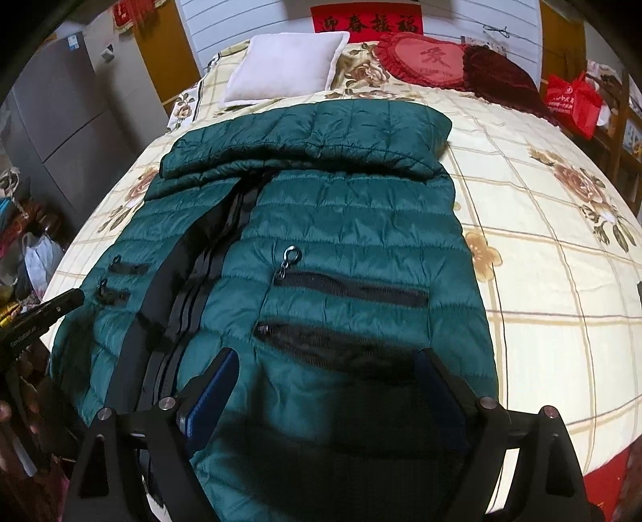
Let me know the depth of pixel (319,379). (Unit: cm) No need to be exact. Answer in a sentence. Pixel (319,379) lies at roughly 13 cm from the camera.
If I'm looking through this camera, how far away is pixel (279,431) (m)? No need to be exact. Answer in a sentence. From the lens, pixel (279,431) is about 0.12 m away.
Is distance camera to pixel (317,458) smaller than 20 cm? Yes
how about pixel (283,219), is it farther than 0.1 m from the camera Yes
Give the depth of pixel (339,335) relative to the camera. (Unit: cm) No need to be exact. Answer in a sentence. Looking through the camera, pixel (339,335) is about 15 cm away.
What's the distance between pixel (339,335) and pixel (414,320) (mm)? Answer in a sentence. Measured point to point, pixel (339,335) and pixel (414,320) are 48 mm apart.
